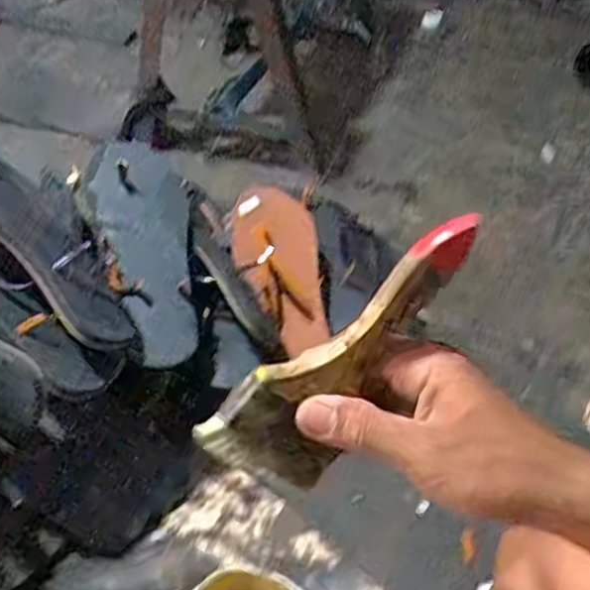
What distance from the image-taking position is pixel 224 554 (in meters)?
0.637

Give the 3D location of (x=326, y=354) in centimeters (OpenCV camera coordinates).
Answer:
(1.5, 2.9, 33.6)

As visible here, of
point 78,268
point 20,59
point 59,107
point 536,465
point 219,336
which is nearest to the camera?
point 536,465

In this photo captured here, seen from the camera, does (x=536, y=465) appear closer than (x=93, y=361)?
Yes

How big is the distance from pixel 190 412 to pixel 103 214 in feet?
0.644

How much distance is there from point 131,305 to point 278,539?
0.827ft

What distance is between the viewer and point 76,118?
1088 millimetres

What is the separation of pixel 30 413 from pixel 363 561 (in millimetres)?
321

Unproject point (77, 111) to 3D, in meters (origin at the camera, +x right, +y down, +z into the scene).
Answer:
(-0.340, -0.288, 1.099)

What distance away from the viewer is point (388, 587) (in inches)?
24.34

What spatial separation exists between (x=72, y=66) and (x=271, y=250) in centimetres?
68.7

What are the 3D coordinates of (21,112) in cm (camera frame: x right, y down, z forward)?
(-45.1, -30.0, 115.6)

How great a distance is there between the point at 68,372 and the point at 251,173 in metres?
0.575

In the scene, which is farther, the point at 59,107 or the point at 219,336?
the point at 59,107

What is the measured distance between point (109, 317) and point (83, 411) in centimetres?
8.7

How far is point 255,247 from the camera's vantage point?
710 millimetres

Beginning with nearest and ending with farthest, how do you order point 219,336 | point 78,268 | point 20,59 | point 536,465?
point 536,465 → point 78,268 → point 219,336 → point 20,59

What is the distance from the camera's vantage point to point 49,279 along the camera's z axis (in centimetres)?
57.3

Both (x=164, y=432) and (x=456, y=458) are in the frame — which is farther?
(x=164, y=432)

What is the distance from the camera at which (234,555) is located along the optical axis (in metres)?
0.637

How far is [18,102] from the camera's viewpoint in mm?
1177

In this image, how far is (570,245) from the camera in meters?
0.881

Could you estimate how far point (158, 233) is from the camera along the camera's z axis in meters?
0.644
